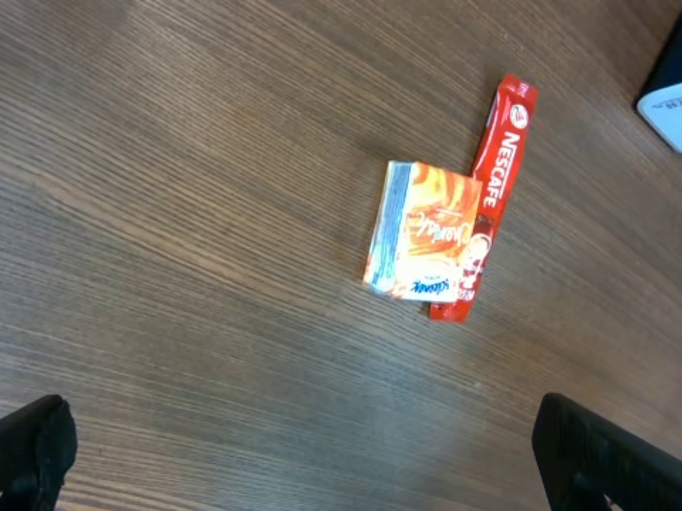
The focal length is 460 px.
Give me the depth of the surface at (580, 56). 0.322 meters
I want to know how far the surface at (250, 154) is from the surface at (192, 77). 0.046 meters
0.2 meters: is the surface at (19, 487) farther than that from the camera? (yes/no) no
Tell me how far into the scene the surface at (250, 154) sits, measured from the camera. 0.235 meters
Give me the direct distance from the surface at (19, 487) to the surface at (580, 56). 0.372 meters
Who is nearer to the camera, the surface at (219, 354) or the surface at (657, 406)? the surface at (219, 354)
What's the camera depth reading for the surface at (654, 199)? 0.382 meters
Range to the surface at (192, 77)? 0.216 meters
